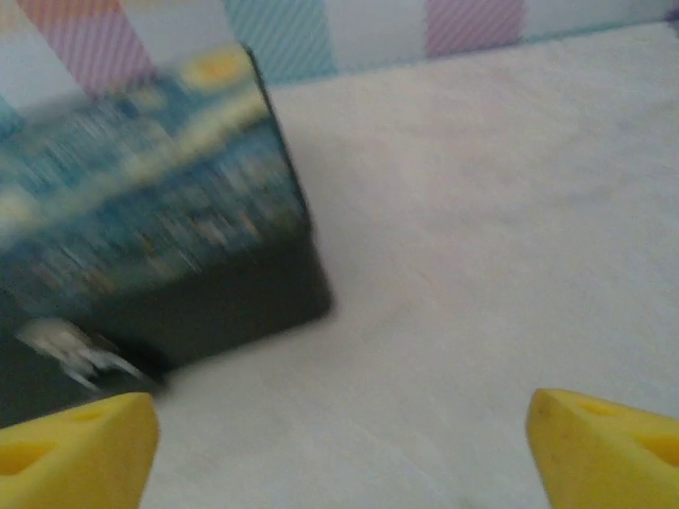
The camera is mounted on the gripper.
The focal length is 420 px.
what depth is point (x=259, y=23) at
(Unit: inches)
around 14.4 in
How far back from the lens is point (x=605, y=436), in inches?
around 2.7 in
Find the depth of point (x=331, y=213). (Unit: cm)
around 29.3 cm
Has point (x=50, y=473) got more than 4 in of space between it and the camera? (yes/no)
no
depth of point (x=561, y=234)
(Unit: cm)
around 25.1 cm
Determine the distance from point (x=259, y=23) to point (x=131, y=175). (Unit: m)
around 0.223 m
